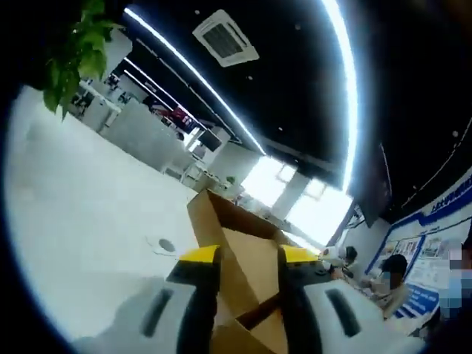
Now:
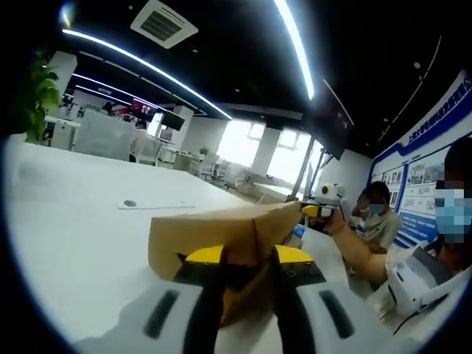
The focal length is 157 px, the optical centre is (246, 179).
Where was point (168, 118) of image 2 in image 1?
[206, 136]
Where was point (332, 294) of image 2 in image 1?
on the gripper
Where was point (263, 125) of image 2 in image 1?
[295, 169]
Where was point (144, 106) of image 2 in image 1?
[186, 117]
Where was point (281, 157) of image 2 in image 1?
[304, 205]
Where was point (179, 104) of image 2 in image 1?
[218, 125]
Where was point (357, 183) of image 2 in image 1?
[370, 247]
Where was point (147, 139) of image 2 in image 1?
[181, 151]
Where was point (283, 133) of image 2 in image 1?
[311, 181]
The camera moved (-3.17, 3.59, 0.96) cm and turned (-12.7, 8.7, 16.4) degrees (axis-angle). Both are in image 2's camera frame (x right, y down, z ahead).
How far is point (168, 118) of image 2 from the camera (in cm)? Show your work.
Same point in image 1: (206, 136)
Lens distortion: too large to triangulate
Estimated depth ≈ 294.2 cm
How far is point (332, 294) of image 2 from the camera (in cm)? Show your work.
Same point in image 1: it moves with the camera, so can't triangulate
Estimated depth ≈ 5.0 cm
